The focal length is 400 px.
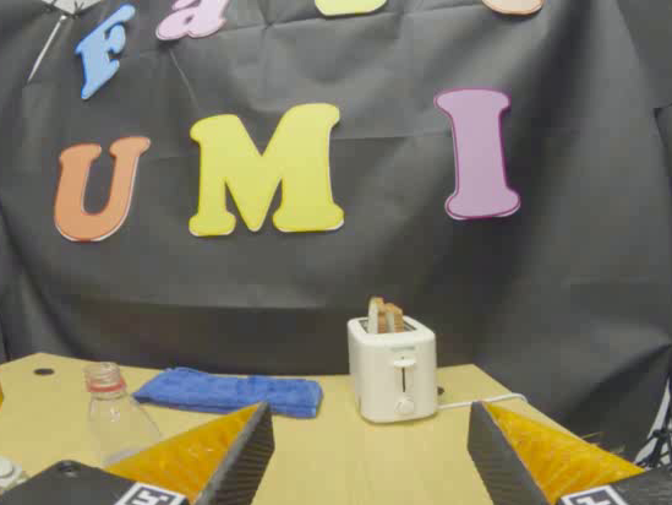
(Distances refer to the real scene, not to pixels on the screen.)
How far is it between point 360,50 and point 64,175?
3.050 feet

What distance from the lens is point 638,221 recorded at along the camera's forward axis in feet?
1.983

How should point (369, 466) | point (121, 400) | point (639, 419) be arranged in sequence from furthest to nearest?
1. point (639, 419)
2. point (369, 466)
3. point (121, 400)

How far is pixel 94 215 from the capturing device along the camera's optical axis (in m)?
0.915

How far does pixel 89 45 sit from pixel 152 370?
126.6cm

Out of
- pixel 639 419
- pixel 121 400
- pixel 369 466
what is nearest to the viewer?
pixel 121 400

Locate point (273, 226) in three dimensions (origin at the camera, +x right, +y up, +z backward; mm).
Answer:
(-133, 62, -829)

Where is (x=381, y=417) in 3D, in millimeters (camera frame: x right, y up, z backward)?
(65, -292, -564)

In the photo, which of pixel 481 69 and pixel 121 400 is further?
pixel 481 69

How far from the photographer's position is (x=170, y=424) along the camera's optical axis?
1.893 ft

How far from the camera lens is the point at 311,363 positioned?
32.45 inches

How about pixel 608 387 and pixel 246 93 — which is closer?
pixel 608 387

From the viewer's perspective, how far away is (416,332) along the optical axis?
582mm

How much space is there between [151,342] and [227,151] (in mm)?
551

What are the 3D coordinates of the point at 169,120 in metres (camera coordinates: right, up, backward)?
(-0.445, 0.381, -0.916)

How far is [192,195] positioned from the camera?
0.873 meters

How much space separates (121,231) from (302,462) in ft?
2.487

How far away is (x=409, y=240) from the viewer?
0.765 metres

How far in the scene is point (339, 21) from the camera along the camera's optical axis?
0.873m

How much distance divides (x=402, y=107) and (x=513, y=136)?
25.1 cm

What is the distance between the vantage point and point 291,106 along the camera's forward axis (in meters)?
0.853

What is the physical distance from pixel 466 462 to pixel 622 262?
20.52 inches

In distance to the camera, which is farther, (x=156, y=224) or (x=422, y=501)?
(x=156, y=224)
